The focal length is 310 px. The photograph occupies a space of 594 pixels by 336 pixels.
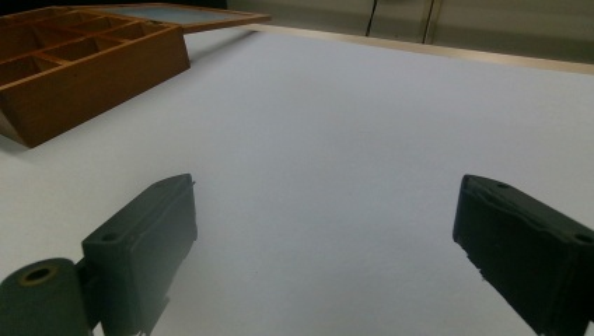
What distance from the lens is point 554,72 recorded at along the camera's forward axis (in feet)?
1.094

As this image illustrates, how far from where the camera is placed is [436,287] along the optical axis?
0.153 m

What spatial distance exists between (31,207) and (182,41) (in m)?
0.237

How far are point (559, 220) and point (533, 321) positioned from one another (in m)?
0.023

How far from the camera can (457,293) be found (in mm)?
150

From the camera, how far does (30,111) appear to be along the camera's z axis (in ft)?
0.809

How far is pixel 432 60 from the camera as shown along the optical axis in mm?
368

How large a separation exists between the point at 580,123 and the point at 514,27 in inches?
49.72

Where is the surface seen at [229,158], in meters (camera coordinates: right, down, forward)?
(-0.053, -0.007, 0.238)

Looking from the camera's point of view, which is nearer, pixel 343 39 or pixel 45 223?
pixel 45 223

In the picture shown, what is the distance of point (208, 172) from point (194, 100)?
4.75 inches

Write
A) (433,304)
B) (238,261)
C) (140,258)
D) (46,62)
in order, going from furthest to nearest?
(46,62), (238,261), (433,304), (140,258)

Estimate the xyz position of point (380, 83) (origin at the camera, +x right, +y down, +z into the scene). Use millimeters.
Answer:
(90, -91, 328)

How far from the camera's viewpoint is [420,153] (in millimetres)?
235

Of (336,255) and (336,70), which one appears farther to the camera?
(336,70)

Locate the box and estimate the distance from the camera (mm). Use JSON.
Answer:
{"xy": [84, 66], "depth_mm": 272}

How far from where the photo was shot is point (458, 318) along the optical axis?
14.1cm

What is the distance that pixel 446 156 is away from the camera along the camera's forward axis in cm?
23.1
